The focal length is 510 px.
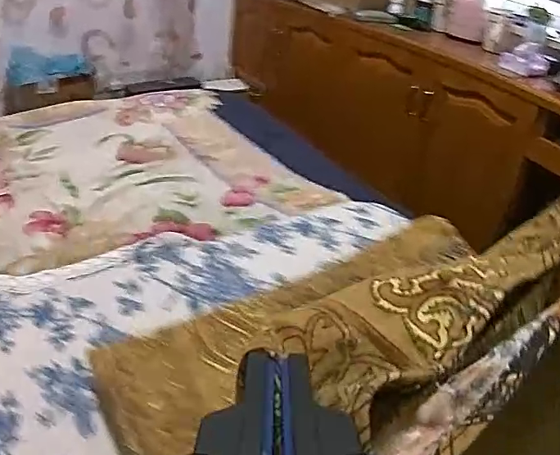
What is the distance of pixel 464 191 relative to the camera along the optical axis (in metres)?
1.464

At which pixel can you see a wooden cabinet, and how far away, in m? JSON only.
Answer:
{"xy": [408, 103], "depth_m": 1.559}

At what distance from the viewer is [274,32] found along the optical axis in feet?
6.648

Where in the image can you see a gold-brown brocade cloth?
(448,316)

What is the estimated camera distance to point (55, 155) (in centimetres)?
110.2

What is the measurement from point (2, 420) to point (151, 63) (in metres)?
2.051

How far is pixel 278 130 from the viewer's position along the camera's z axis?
1344 millimetres

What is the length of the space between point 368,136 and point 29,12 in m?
1.395

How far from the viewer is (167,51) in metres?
2.094

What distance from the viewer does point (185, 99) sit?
57.53 inches

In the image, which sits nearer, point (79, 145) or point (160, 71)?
point (79, 145)

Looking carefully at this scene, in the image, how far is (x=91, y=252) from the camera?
802 mm

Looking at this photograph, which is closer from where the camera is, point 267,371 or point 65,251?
point 267,371

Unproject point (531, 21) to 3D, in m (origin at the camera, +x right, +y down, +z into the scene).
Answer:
(0.834, -0.687, 1.430)

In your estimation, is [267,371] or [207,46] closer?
[267,371]

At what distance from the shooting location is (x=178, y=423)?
0.251 m

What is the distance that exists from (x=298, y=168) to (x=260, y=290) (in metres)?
0.820

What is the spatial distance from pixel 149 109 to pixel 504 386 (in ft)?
4.480

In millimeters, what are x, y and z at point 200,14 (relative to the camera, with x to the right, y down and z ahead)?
(-358, -971, 2143)
